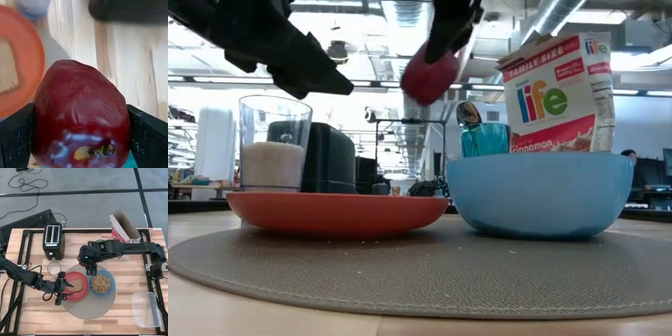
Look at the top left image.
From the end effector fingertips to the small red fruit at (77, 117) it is 3 centimetres.
